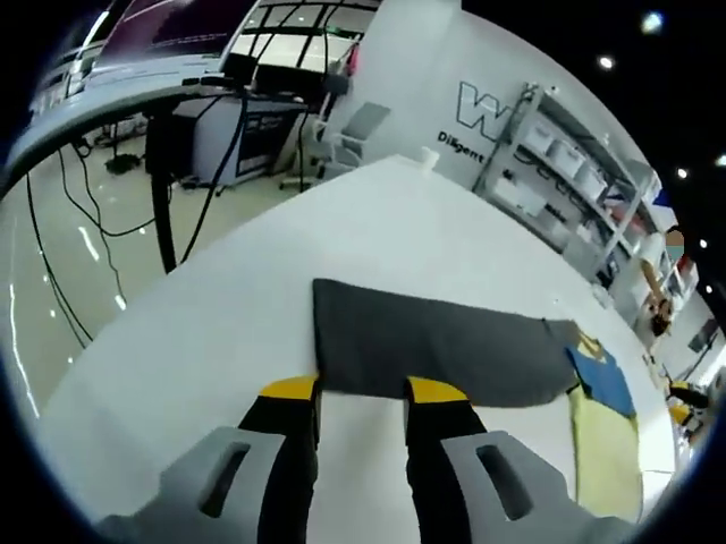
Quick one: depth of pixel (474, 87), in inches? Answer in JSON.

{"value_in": 68.0}

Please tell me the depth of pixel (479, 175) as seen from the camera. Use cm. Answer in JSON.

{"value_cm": 220.5}

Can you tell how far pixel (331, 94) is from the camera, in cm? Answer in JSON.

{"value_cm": 185.1}

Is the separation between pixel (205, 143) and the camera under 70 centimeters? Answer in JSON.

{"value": false}

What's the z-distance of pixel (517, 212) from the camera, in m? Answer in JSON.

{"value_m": 1.734}

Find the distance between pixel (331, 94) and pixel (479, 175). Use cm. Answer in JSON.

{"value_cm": 170.8}

